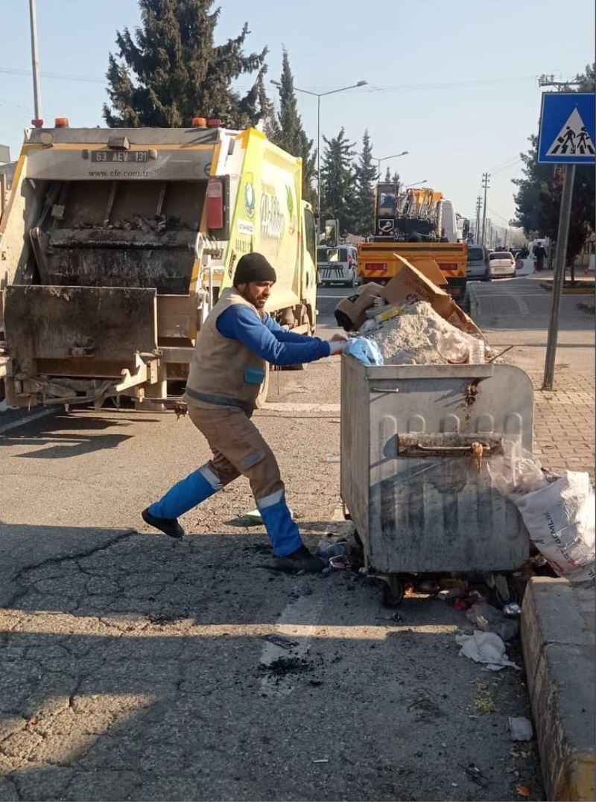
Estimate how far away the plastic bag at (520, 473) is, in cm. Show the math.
Edges: (501, 440), (545, 483)
Real size ≈ 27.8 cm
Size in the image = √((545 - 501)² + (483 - 440)²) = 62 px
Focal length ≈ 870 px
Depth = focal length × real size / size in the image = 870 × 27.8 / 62 = 390.1 cm
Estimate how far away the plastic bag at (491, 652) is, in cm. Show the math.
Edges: (455, 637), (520, 668)
Real size ≈ 29.7 cm
Size in the image = √((520 - 455)² + (668 - 637)²) = 72 px
Depth = focal length × real size / size in the image = 870 × 29.7 / 72 = 358.9 cm
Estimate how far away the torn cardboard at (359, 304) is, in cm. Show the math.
Edges: (375, 282), (339, 327)
Real size ≈ 31.5 cm
Size in the image = √((375 - 339)² + (327 - 282)²) = 58 px
Depth = focal length × real size / size in the image = 870 × 31.5 / 58 = 472.5 cm
